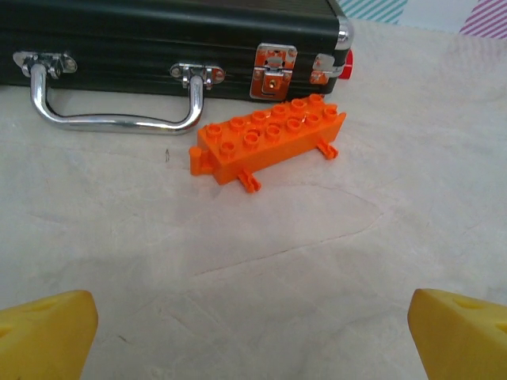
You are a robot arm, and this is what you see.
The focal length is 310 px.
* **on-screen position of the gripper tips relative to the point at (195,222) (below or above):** below
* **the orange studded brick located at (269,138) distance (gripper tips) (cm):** 12.0
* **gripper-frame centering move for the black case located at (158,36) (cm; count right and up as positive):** [-5.7, 7.5]
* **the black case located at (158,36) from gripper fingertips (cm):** 17.5
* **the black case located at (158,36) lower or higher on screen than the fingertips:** higher
